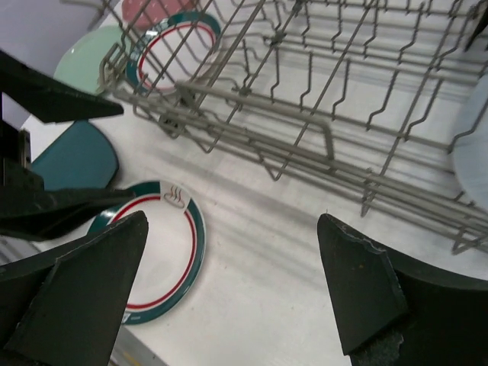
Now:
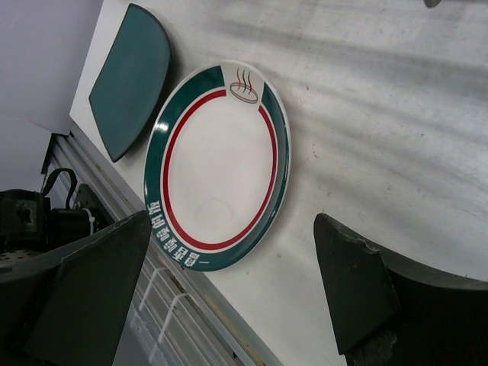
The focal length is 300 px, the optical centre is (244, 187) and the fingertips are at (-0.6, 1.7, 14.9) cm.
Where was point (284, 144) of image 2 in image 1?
[202, 235]
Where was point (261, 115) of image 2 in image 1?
[185, 216]
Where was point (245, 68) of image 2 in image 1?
[177, 186]
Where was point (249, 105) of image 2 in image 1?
[177, 209]
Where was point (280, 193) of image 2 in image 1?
[198, 265]
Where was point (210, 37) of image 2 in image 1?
[148, 158]
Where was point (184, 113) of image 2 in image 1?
[125, 206]
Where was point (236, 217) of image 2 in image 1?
[162, 284]
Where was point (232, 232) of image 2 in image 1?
[158, 295]
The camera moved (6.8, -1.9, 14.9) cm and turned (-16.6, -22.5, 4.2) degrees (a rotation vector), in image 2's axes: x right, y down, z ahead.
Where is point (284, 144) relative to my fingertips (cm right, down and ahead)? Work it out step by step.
Same point in image 1: (202, 235)
Lens distortion: small
Without the rotation = (202, 235) rotated by (16.6, 22.5, -4.2) degrees = (323, 145)
Shift in x = 323 - 284 = 39 px
Pixels from centre = 323 - 244 = 79 px
Depth = (focal length · move right - pixels from centre · move ahead) / shift = (300 · 6.8 - 79 · 14.9) / 39 = (2040 - 1177.1) / 39 = 862.9 / 39 = 22.1 cm
Right of the camera = (x - centre x) · depth / focal length = (284 - 244) · 22.1 / 300 = 2.9 cm
Down from the camera = (y - centre y) · depth / focal length = (144 - 187) · 22.1 / 300 = -3.2 cm
From the fingertips = (right, down, depth) - fingertips = (2.9, -3.2, 22.1) - (-0.6, 1.7, 14.9) = (3.5, -4.9, 7.2) cm
Would the fingertips close on that exact spot? no
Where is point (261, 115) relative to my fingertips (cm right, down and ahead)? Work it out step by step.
Same point in image 1: (185, 216)
Lens distortion: small
Without the rotation = (185, 216) rotated by (16.6, 22.5, -4.2) degrees = (304, 127)
Shift in x = 304 - 261 = 43 px
Pixels from centre = 304 - 244 = 60 px
Depth = (focal length · move right - pixels from centre · move ahead) / shift = (300 · 6.8 - 60 · 14.9) / 43 = (2040 - 894) / 43 = 1146 / 43 = 26.7 cm
Right of the camera = (x - centre x) · depth / focal length = (261 - 244) · 26.7 / 300 = 1.5 cm
Down from the camera = (y - centre y) · depth / focal length = (115 - 187) · 26.7 / 300 = -6.4 cm
From the fingertips = (right, down, depth) - fingertips = (1.5, -6.4, 26.7) - (-0.6, 1.7, 14.9) = (2.1, -8.1, 11.8) cm
Would the fingertips close on that exact spot? no
